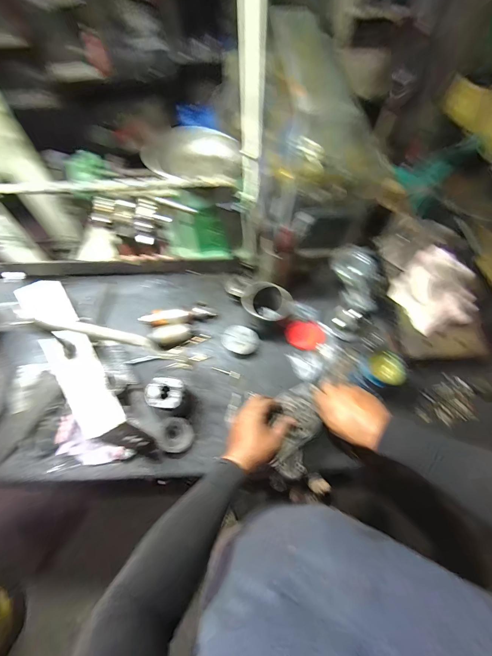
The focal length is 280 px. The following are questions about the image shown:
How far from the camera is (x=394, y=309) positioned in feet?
2.328

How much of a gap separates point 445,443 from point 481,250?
1589mm

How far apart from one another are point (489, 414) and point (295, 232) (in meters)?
0.636

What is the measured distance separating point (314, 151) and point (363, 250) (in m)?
0.307

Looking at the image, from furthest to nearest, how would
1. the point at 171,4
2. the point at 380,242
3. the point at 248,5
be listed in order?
the point at 171,4 → the point at 380,242 → the point at 248,5

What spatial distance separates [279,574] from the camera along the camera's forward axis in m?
0.276

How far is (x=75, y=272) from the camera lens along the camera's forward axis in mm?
879

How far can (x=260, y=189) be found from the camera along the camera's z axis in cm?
62.6

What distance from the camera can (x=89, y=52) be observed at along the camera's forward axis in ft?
6.441

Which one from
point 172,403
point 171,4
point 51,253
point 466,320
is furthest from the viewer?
point 171,4

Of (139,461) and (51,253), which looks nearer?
(139,461)

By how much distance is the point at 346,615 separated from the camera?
21.7 cm

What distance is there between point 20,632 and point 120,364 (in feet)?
4.379

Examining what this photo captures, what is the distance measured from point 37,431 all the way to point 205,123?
8.656ft

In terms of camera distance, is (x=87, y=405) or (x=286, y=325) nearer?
(x=87, y=405)

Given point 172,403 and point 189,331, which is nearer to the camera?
point 172,403

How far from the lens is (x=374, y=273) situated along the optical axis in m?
0.787

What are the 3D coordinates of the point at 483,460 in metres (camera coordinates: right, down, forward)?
(0.315, 0.178, 0.372)

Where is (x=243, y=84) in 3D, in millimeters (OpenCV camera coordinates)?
(-4, -390, 473)

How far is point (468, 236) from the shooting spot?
5.202ft

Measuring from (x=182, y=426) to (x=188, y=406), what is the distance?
5.0 cm

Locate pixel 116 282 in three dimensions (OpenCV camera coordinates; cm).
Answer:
(-41.2, -14.1, 89.4)

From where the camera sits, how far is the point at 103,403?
0.424m
